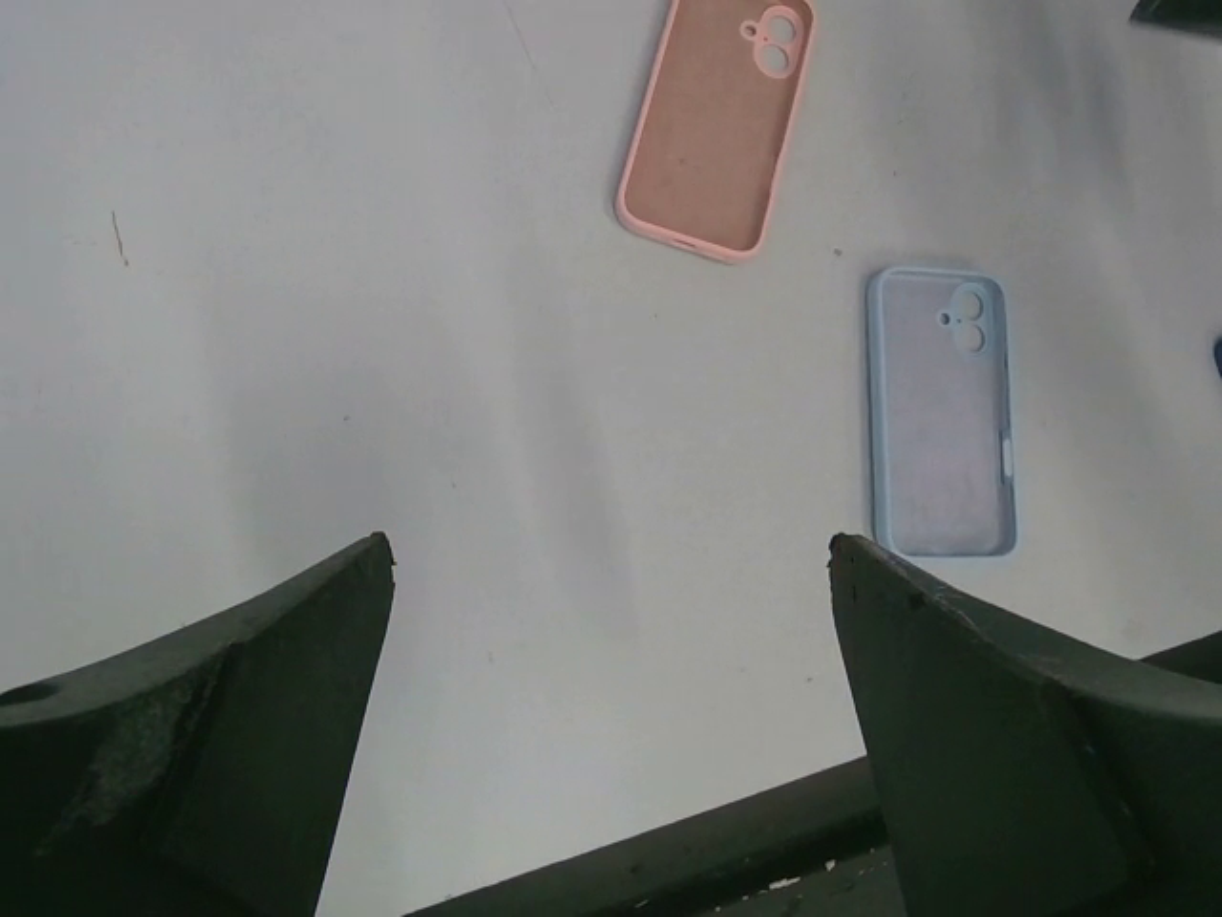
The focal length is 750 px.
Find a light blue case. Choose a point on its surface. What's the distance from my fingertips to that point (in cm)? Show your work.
Where the fingertips would meet: pixel (608, 553), depth: about 14.9 cm
Light blue case: pixel (940, 409), depth: about 38.8 cm
Forward = object depth - fingertip depth = 38.8 - 14.9 = 23.9 cm
Right of the fingertips: about 17.0 cm
Down from the fingertips: about -4.6 cm
Distance = sqrt(forward^2 + right^2 + down^2) = sqrt(23.9^2 + 17.0^2 + (-4.6)^2) = 29.7 cm
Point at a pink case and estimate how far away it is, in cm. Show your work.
Position in the image: (720, 125)
Opposite edges: (643, 100), (788, 136)
Size in the image = sqrt((788 - 643)^2 + (136 - 100)^2) = 149 px
True size: about 7.7 cm
Depth = focal length * true size / size in the image = 750 * 7.7 / 149 = 38.8 cm
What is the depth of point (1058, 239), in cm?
41.2
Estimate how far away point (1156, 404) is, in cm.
41.3
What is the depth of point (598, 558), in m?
0.35
